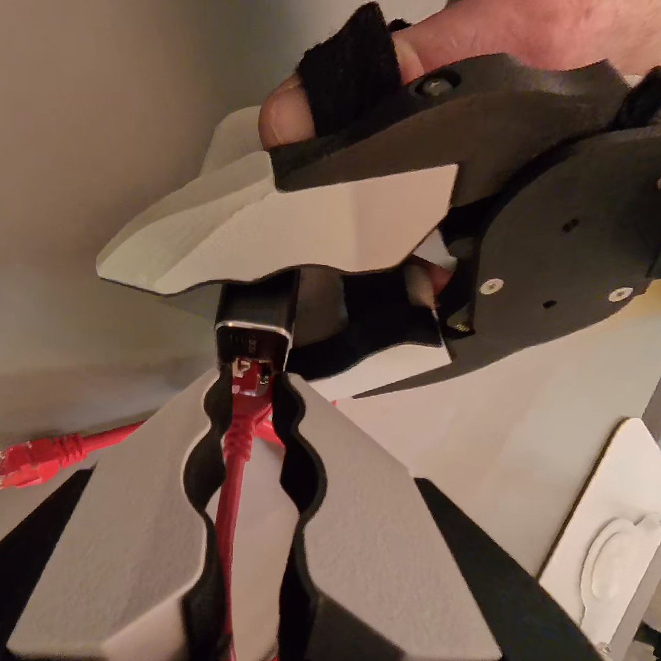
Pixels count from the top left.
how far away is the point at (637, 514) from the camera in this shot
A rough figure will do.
0.47 m.
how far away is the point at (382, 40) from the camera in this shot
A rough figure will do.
0.13 m.
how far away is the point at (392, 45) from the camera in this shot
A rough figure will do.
0.13 m.
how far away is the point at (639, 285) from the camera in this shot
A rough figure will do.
0.17 m.
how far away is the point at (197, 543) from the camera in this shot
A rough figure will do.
0.07 m.
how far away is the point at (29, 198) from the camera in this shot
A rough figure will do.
0.17 m.
